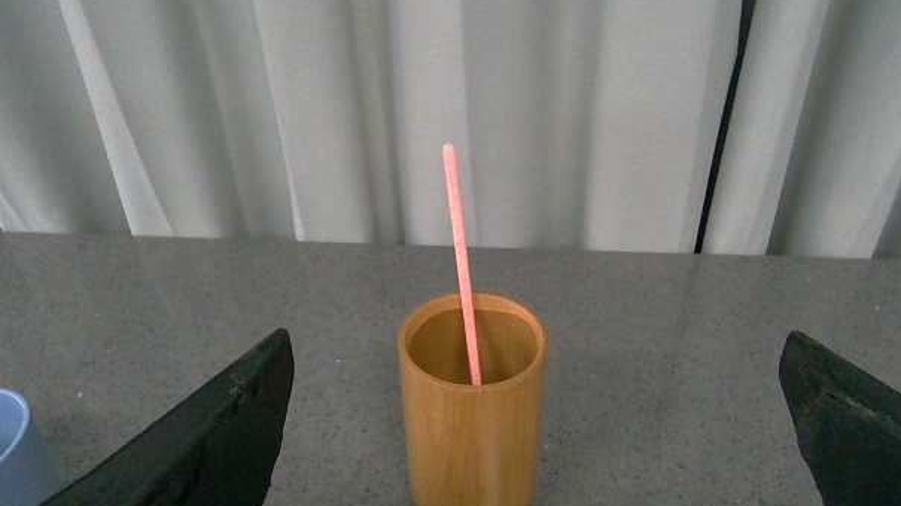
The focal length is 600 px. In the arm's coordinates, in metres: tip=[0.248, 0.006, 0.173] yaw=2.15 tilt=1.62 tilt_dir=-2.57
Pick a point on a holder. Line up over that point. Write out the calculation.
Holder: pixel (469, 423)
Going straight down, the gripper lands: below the image
Error right in the image ≈ -0.016 m
Error up in the image ≈ 0.142 m
Image right, in the arm's axes = (cos(yaw), sin(yaw)) = (cos(2.15), sin(2.15)) = (-0.547, 0.837)
Image up, in the arm's axes = (-sin(yaw), cos(yaw)) = (-0.837, -0.547)
Move = error right · image right + error up · image up = -0.016 · (-0.547, 0.837) + 0.142 · (-0.837, -0.547) = (-0.110, -0.091) m
Target = tip + move = (0.248, 0.006) + (-0.110, -0.091) = (0.138, -0.085) m
Length of the move = √((-0.110)² + (-0.091)²) = 0.143 m
Already lined up (within 0.02 m)? 0.143 ≥ 0.02, so no
